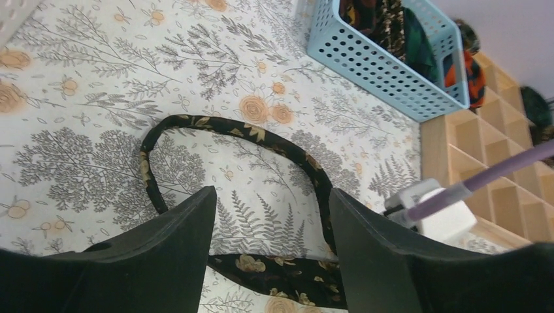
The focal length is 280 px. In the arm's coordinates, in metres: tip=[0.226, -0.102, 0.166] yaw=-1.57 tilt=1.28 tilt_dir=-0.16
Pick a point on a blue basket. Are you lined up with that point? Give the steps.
Blue basket: at (339, 47)
Spot straight below the gripper: (199, 227)
Error right in the image ≈ 0.162 m
Error up in the image ≈ 0.262 m
Image right, in the arm's axes = (cos(yaw), sin(yaw)) = (cos(-1.57), sin(-1.57)) = (0.001, -1.000)
Image up, in the arm's axes = (-sin(yaw), cos(yaw)) = (1.000, 0.001)
Move = error right × image right + error up × image up = 0.162 × (0.001, -1.000) + 0.262 × (1.000, 0.001) = (0.262, -0.162) m
Target = tip + move = (0.226, -0.102) + (0.262, -0.162) = (0.488, -0.264) m
Distance to move = √(0.262² + (-0.162)²) = 0.308 m
Lined up (within 0.02 m)? 0.308 ≥ 0.02, so no
